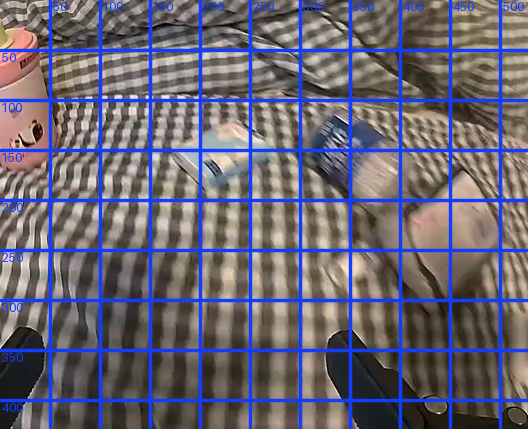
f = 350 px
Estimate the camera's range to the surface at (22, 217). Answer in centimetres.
25.0 cm or so.
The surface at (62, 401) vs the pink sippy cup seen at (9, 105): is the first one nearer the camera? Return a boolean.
True
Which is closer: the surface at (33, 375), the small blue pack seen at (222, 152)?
The surface at (33, 375) is nearer the lens.
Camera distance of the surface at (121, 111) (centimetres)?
I'd say 36.1 cm.
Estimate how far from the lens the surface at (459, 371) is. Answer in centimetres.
Depth: 21.8 cm.
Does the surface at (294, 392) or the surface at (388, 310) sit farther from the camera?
That would be the surface at (388, 310).
